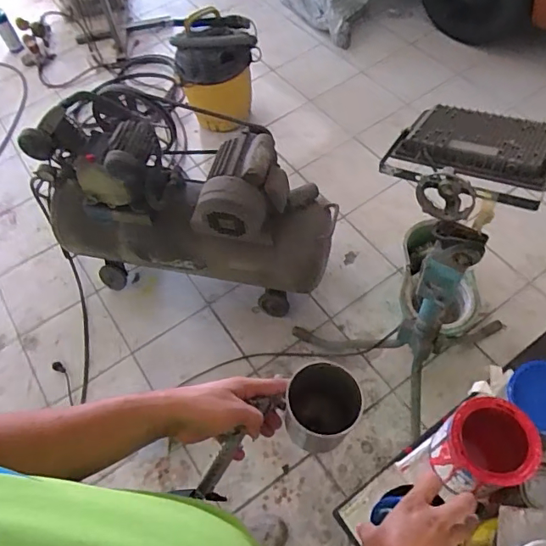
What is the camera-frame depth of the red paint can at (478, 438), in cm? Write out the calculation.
Edges: (430, 452), (542, 451)
Physical span parallel to the image plane ≈ 14.8 cm
Span in the image = sqrt((542 - 430)^2 + (452 - 451)^2) = 112 px
Focal length ≈ 480 px
Distance = focal length * physical span / span in the image = 480 * 14.8 / 112 = 63.4 cm
